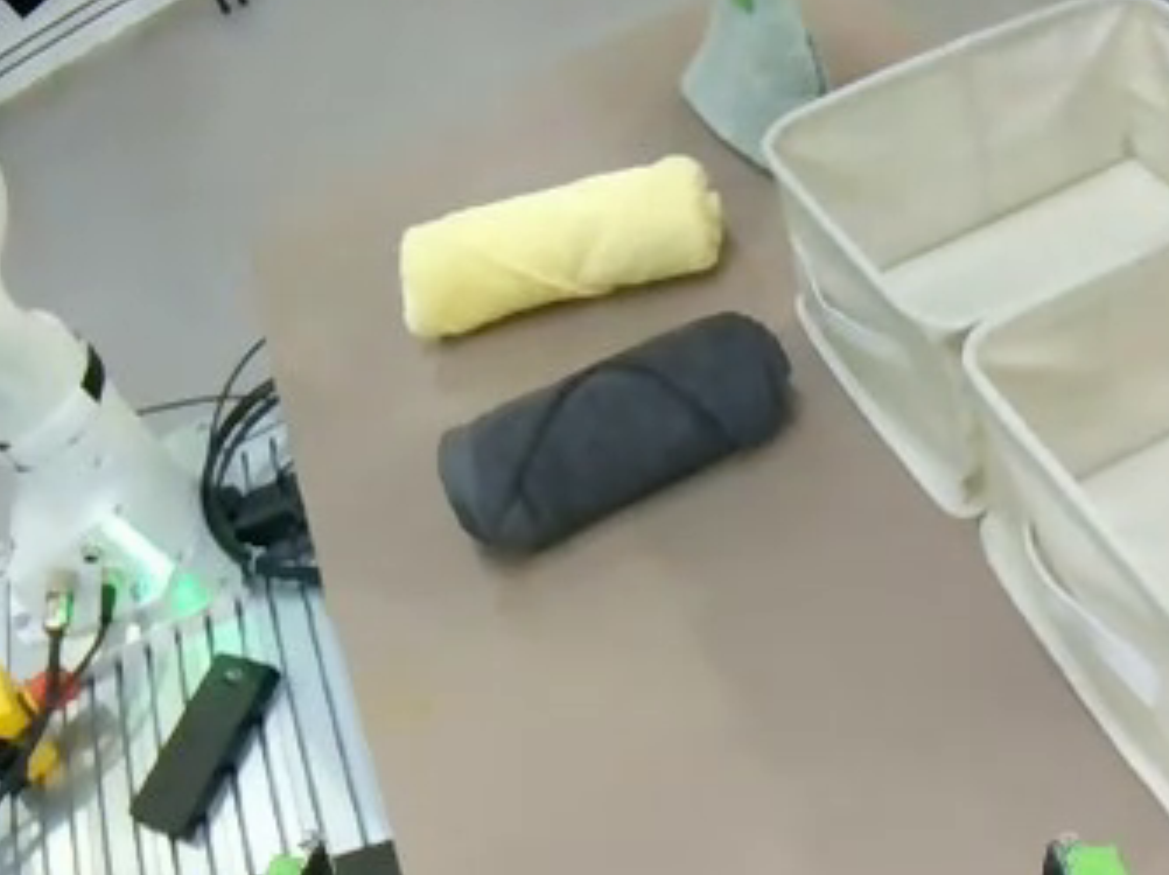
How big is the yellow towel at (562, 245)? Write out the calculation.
Physical size: about 22.4 cm
Opposite edges: (404, 287), (719, 204)
Size in pixels = sqrt((719 - 404)^2 + (287 - 204)^2) = 326 px
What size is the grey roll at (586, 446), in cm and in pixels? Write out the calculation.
Physical size: about 20.8 cm
Opposite edges: (453, 509), (782, 354)
Size in pixels = sqrt((782 - 453)^2 + (509 - 354)^2) = 364 px
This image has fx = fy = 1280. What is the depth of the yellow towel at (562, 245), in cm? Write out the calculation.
Depth = focal length * physical size / size in pixels = 1280 * 22.4 / 326 = 88.0 cm
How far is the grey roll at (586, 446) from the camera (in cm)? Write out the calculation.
Depth = focal length * physical size / size in pixels = 1280 * 20.8 / 364 = 73.1 cm
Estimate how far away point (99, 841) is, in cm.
89.1
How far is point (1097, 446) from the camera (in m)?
0.655
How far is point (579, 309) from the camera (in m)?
0.879
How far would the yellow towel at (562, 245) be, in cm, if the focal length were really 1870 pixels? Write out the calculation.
Depth = focal length * physical size / size in pixels = 1870 * 22.4 / 326 = 128.5 cm
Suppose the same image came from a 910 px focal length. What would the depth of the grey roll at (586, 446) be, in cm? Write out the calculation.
Depth = focal length * physical size / size in pixels = 910 * 20.8 / 364 = 52.0 cm
